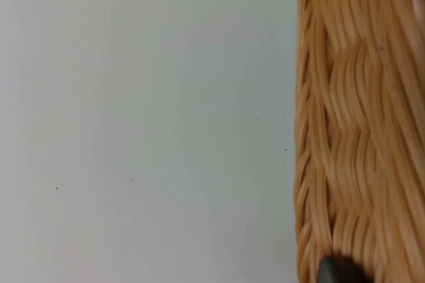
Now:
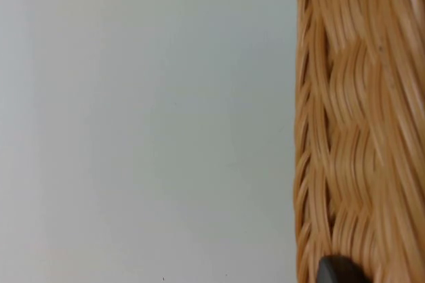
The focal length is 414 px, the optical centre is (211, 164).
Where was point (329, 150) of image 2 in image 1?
moved
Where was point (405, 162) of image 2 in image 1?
moved
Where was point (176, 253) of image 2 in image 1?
[72, 161]
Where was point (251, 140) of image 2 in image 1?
[154, 30]
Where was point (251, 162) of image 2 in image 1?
[155, 56]
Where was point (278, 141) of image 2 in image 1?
[185, 31]
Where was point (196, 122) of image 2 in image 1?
[85, 7]
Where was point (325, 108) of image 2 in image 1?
moved
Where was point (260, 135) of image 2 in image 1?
[164, 24]
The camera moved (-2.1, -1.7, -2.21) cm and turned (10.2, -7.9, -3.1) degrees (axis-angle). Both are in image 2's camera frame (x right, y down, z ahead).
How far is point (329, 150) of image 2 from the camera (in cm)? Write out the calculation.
Match in image 1: it moved, so can't triangulate
Depth ~ 11.6 cm
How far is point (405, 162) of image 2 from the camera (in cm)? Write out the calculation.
Match in image 1: it moved, so can't triangulate
Depth ~ 8.1 cm
